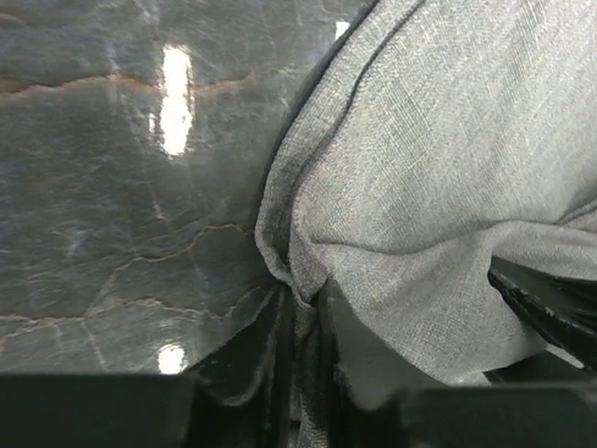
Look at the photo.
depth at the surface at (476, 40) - 155 millimetres
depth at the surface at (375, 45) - 136 millimetres
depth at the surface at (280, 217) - 140 millimetres
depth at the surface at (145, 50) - 106 millimetres
